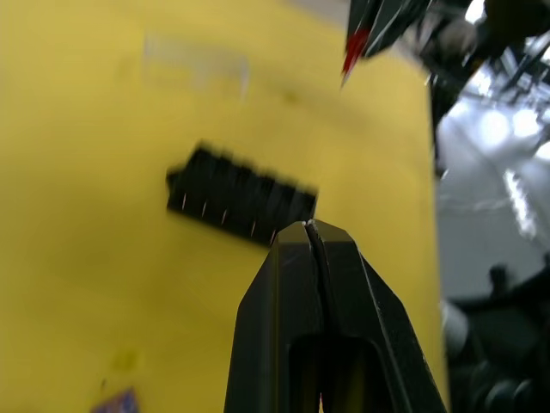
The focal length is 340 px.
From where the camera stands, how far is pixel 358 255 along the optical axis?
7.1 centimetres

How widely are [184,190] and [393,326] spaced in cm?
16.6

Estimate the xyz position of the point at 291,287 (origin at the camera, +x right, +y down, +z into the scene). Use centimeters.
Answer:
(0.3, 1.6, 6.3)

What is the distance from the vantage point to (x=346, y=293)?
2.50 inches

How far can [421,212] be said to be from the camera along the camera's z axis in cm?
30.5

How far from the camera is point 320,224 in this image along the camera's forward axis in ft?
0.28

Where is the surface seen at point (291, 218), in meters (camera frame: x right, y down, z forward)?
(0.011, 0.009, 0.217)

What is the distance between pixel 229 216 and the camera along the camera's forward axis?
0.687ft

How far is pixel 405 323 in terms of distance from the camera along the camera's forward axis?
62 mm

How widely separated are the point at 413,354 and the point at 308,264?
0.081ft

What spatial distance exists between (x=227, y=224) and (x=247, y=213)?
0.047ft

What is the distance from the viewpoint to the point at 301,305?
60 mm

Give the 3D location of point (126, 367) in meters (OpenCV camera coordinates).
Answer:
(-0.072, 0.080, 0.164)

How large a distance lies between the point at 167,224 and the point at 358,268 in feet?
0.56

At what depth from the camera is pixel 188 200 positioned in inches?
8.09

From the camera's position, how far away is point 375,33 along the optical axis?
0.13 metres

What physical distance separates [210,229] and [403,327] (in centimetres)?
17.7

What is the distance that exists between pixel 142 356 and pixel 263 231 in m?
0.10
